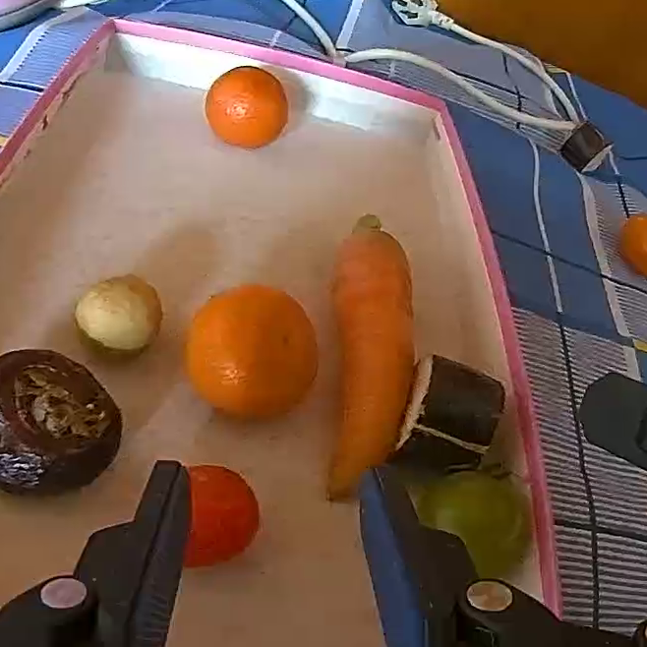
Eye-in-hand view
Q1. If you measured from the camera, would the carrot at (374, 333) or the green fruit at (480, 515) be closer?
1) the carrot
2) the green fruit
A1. 2)

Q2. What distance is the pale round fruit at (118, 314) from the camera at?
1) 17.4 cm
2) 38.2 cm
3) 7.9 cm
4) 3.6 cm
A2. 1)

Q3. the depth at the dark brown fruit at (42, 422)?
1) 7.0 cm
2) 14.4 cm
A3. 2)

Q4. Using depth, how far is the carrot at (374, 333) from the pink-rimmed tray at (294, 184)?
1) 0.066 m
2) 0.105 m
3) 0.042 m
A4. 2)

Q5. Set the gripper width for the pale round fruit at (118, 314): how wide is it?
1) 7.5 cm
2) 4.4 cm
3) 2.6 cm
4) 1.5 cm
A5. 3)

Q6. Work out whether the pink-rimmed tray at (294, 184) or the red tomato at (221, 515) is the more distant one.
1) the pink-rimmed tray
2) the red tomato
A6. 1)

